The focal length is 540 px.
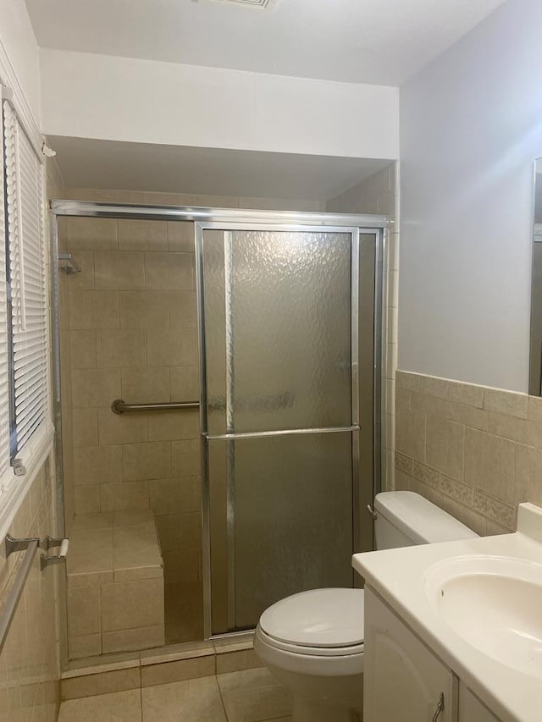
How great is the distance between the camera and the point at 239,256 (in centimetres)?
215

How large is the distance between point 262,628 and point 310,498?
0.66m

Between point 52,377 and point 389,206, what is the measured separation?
5.18 ft

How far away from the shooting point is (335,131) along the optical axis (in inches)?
88.0

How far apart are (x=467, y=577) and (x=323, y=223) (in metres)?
1.46

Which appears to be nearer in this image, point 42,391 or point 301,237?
point 42,391

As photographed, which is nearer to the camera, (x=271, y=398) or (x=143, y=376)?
(x=271, y=398)

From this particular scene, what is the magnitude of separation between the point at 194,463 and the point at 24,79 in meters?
2.15

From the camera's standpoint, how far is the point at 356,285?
90.4 inches

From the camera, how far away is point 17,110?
4.63 feet

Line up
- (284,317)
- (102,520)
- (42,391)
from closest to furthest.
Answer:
1. (42,391)
2. (284,317)
3. (102,520)

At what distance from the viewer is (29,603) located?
1.43 meters

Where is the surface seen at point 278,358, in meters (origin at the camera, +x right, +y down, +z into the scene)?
(0.03, -0.01, 2.22)

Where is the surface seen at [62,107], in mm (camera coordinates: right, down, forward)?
(-753, -917, 1946)

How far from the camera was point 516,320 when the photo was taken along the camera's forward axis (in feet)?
5.34

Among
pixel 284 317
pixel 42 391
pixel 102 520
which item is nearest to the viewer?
pixel 42 391

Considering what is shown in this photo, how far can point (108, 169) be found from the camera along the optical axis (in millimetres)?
2420

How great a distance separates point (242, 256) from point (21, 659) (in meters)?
1.51

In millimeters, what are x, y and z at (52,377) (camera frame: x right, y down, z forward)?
(-839, 62, 2066)

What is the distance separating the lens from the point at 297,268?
7.30ft

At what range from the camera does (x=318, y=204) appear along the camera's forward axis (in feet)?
10.5

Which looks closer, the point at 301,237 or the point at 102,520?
the point at 301,237

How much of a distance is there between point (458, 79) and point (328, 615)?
6.19ft
